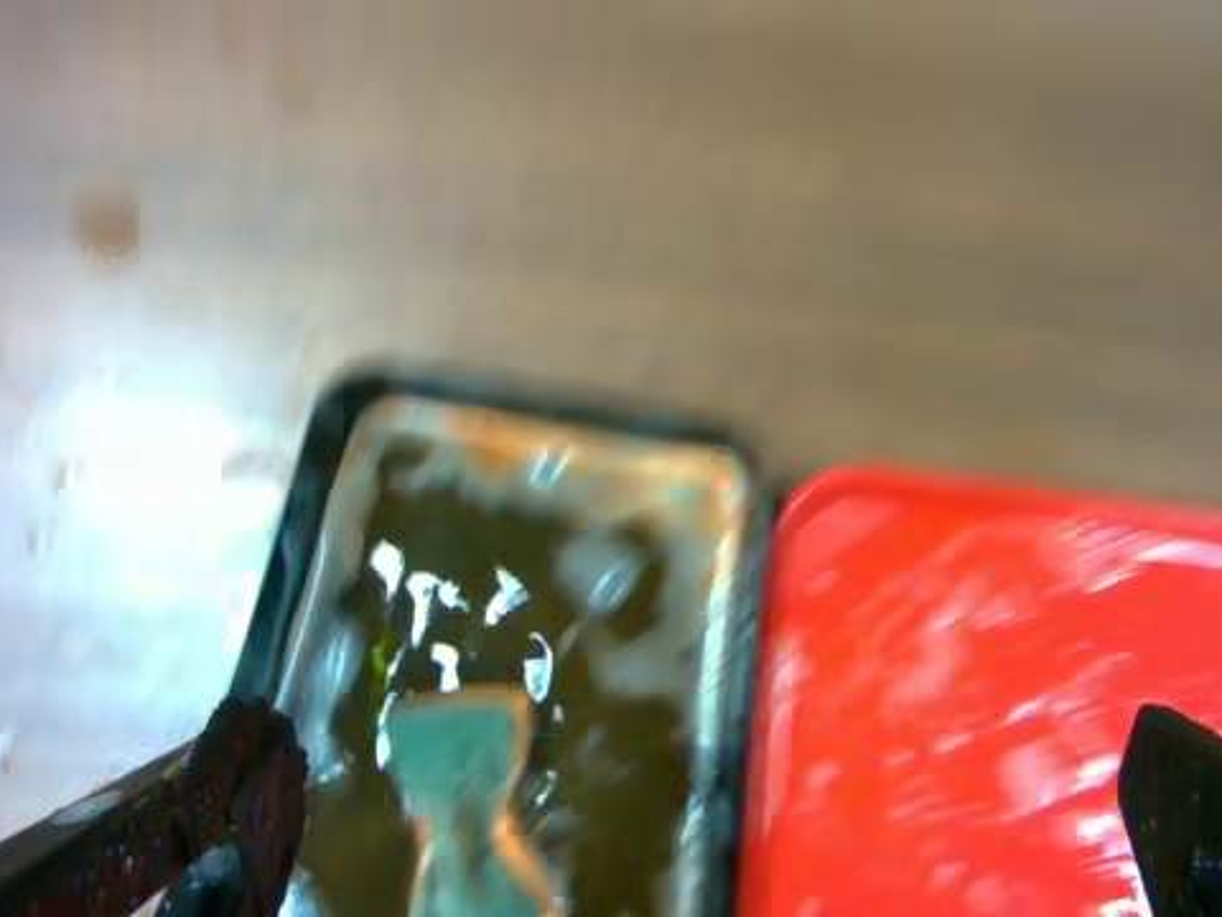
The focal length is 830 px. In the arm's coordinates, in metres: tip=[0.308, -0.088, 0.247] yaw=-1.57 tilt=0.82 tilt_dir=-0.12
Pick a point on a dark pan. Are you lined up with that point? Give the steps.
Dark pan: at (533, 587)
Going straight down, the gripper lands at: (628, 760)
Error right in the image ~ -0.043 m
Error up in the image ~ 0.068 m
Image right, in the arm's axes = (cos(yaw), sin(yaw)) = (cos(-1.57), sin(-1.57)) = (0.001, -1.000)
Image up, in the arm's axes = (-sin(yaw), cos(yaw)) = (1.000, 0.001)
Move = error right * image right + error up * image up = -0.043 * (0.001, -1.000) + 0.068 * (1.000, 0.001) = (0.068, 0.043) m
Target = tip + move = (0.308, -0.088) + (0.068, 0.043) = (0.376, -0.045) m
Length of the move = sqrt(0.068**2 + 0.043**2) = 0.080 m
Lined up (within 0.02 m)? 0.080 >= 0.02, so no
